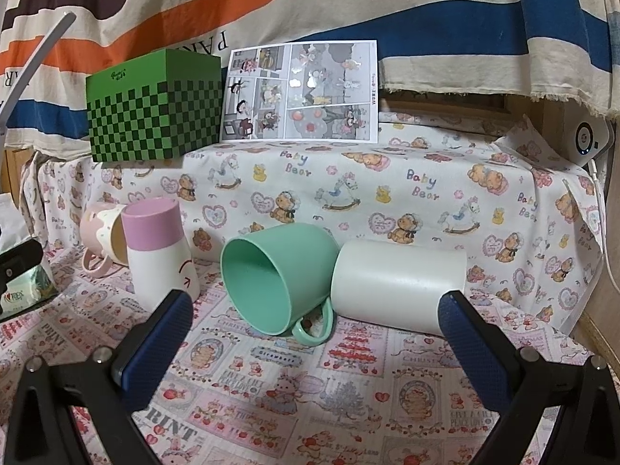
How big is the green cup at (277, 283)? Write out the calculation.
Real size ≈ 9.9 cm
Endpoints: (273, 335), (282, 224)
Size in pixels = sqrt((282 - 273)^2 + (335 - 224)^2) = 111 px
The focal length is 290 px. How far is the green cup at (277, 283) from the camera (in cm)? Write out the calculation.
Distance from the camera = focal length * real size / size in pixels = 290 * 9.9 / 111 = 25.9 cm
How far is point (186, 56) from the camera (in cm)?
29.5
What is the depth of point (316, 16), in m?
0.362
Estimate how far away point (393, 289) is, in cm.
22.3
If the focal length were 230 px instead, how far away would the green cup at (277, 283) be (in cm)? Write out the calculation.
Distance from the camera = focal length * real size / size in pixels = 230 * 9.9 / 111 = 20.5 cm
